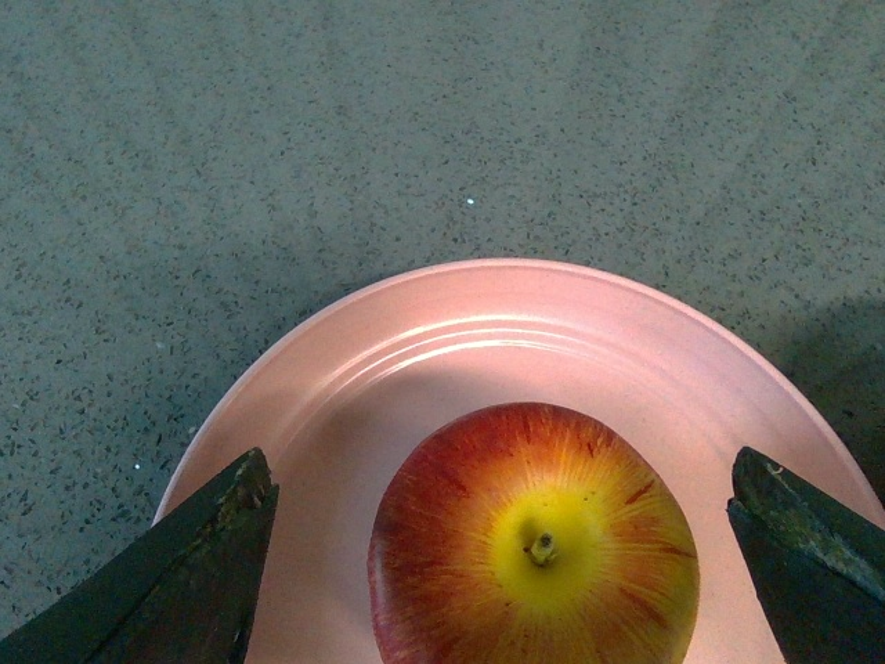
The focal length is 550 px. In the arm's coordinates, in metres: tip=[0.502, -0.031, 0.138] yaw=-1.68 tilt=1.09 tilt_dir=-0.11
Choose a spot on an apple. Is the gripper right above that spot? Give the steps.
Apple: pixel (530, 542)
Going straight down, the gripper lands at: (484, 476)
Gap right in the picture ≈ 0.008 m
Gap up in the picture ≈ -0.013 m
Picture right, in the arm's axes = (cos(yaw), sin(yaw)) = (cos(-1.68), sin(-1.68)) = (-0.109, -0.994)
Picture up, in the arm's axes = (-sin(yaw), cos(yaw)) = (0.994, -0.109)
Move = gap right × picture right + gap up × picture up = 0.008 × (-0.109, -0.994) + (-0.013) × (0.994, -0.109) = (-0.014, -0.007) m
Target = tip + move = (0.502, -0.031) + (-0.014, -0.007) = (0.488, -0.038) m
Distance to move = √((-0.014)² + (-0.007)²) = 0.016 m
Lined up (within 0.02 m)? 0.016 < 0.02, so yes
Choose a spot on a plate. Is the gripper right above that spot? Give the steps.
Plate: pixel (432, 345)
Going straight down, the gripper lands at: (484, 476)
Gap right in the picture ≈ -0.011 m
Gap up in the picture ≈ 0.063 m
Picture right, in the arm's axes = (cos(yaw), sin(yaw)) = (cos(-1.68), sin(-1.68)) = (-0.109, -0.994)
Picture up, in the arm's axes = (-sin(yaw), cos(yaw)) = (0.994, -0.109)
Move = gap right × picture right + gap up × picture up = -0.011 × (-0.109, -0.994) + 0.063 × (0.994, -0.109) = (0.064, 0.004) m
Target = tip + move = (0.502, -0.031) + (0.064, 0.004) = (0.566, -0.027) m
Distance to move = √(0.064² + 0.004²) = 0.064 m
Lined up (within 0.02 m)? 0.064 ≥ 0.02, so no
